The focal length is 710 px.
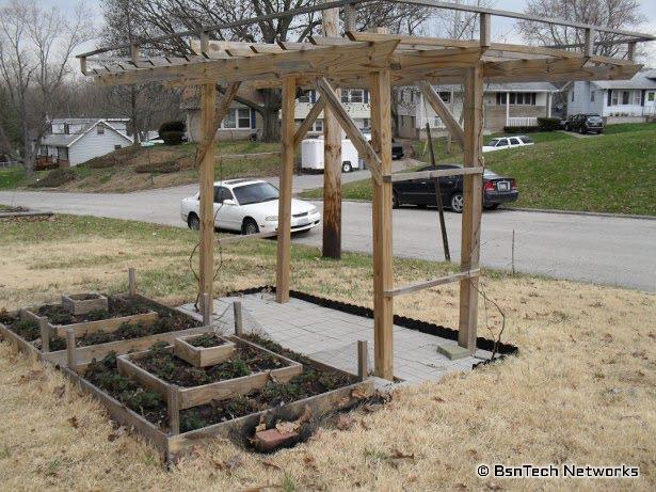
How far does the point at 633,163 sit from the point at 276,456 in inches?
923

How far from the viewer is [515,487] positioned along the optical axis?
4168 millimetres

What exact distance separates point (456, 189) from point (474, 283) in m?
15.2

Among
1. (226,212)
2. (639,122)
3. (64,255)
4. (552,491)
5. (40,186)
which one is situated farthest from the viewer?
(639,122)

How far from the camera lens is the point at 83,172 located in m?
47.3

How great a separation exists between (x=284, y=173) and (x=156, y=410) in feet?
13.9

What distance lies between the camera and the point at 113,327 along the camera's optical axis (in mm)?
7070

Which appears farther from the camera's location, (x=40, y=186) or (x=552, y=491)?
(x=40, y=186)

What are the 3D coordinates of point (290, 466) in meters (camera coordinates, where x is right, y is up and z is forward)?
(-0.23, -1.35, 4.38)

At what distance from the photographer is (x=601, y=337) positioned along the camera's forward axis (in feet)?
23.7

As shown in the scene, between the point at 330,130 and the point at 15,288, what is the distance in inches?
204

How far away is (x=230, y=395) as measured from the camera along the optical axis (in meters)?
5.23

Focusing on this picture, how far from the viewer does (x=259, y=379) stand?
5.41 meters

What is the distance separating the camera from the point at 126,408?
496cm

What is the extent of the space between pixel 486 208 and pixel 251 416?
18.7 metres

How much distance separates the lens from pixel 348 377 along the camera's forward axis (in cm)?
565

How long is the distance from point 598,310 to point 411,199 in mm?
14472

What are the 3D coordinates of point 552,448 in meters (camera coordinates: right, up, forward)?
(1.44, -1.31, 4.60)

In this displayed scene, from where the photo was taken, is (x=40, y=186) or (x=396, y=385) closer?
(x=396, y=385)

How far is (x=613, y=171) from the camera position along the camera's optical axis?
2462 cm

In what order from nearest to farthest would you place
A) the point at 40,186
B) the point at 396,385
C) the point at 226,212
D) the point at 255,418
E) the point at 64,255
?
the point at 255,418
the point at 396,385
the point at 64,255
the point at 226,212
the point at 40,186

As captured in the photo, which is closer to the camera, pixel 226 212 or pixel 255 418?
pixel 255 418

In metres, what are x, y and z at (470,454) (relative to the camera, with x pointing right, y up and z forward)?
(0.91, -1.32, 4.54)
